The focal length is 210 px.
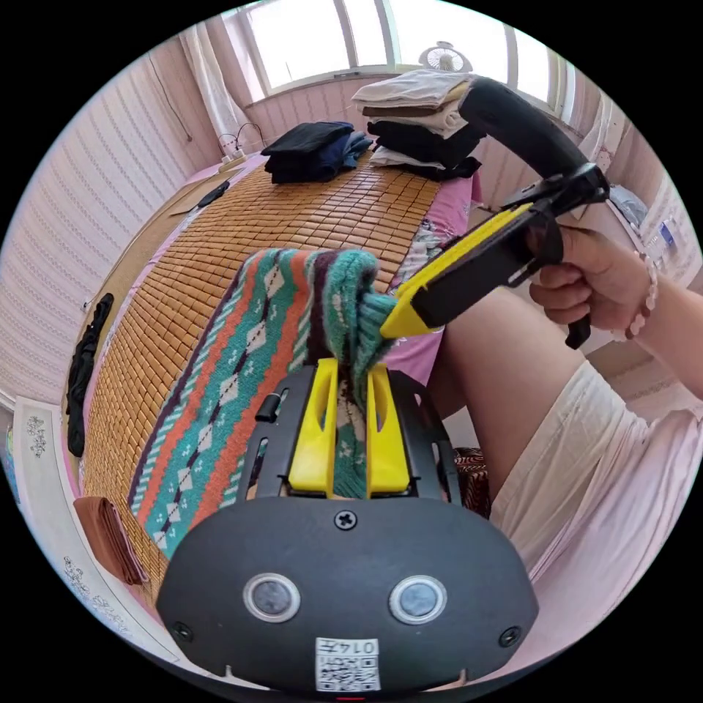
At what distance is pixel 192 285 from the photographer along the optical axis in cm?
41.0

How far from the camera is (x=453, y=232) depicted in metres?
0.362

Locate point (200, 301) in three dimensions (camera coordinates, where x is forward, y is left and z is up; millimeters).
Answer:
(387, 352, 130)

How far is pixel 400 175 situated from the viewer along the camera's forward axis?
0.449 m

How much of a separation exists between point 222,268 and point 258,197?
0.337 metres

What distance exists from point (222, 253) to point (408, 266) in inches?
17.99

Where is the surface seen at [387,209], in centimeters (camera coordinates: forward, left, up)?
(39.3, -7.7, 33.8)

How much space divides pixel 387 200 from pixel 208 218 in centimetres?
64.2

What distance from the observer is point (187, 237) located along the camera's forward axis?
0.518 m

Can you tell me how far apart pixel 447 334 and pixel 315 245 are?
305 millimetres

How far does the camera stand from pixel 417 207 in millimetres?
387

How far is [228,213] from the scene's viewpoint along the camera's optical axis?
51.2cm

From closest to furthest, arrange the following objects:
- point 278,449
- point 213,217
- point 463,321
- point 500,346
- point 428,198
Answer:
point 278,449
point 500,346
point 463,321
point 428,198
point 213,217

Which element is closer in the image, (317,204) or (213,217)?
(317,204)

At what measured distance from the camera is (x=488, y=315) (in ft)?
0.839

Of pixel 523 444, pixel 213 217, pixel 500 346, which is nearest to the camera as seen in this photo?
pixel 523 444

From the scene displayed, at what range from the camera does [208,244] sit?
1.512 feet

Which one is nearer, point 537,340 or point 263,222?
point 537,340

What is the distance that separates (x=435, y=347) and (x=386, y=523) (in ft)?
0.985

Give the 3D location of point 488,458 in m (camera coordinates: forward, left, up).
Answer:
(0.220, -0.181, -0.134)

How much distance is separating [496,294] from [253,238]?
538 mm

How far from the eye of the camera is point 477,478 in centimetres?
35.1
